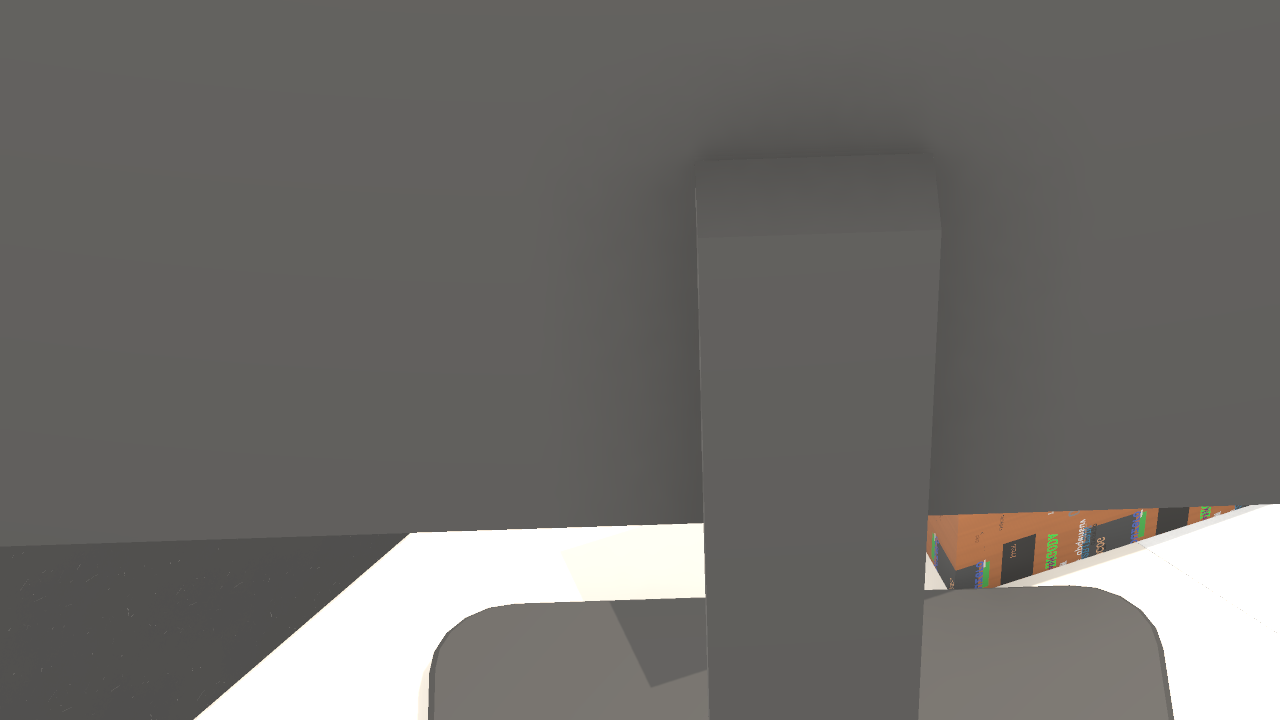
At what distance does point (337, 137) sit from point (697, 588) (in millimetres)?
317

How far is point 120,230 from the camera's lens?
0.828m

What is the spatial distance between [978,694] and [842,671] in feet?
0.456

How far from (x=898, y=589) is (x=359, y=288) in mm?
159

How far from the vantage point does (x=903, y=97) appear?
80.2 centimetres

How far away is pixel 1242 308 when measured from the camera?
33.67 inches

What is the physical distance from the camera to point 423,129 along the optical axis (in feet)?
2.645

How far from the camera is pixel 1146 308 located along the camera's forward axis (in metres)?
0.855

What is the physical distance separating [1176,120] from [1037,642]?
0.284 m

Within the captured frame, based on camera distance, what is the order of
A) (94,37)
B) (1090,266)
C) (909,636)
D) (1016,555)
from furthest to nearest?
1. (1016,555)
2. (909,636)
3. (1090,266)
4. (94,37)

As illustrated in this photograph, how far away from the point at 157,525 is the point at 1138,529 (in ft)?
1.090

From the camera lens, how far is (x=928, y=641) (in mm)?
1058

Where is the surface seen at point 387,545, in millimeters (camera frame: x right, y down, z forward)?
(-112, 82, 1565)

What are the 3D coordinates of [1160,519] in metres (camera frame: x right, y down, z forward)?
(0.161, 0.049, 1.089)

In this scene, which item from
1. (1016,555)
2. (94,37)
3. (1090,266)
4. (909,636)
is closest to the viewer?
(94,37)

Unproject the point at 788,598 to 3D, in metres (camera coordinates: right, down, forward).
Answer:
(0.038, 0.060, 0.892)

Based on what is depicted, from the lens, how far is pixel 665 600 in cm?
107.1

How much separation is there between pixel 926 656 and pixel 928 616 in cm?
1.5

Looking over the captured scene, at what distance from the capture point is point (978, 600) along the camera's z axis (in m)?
1.068

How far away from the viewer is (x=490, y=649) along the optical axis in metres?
1.060

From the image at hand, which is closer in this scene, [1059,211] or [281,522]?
[1059,211]

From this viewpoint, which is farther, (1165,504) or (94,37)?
(1165,504)

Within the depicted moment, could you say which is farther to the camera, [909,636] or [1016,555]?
[1016,555]
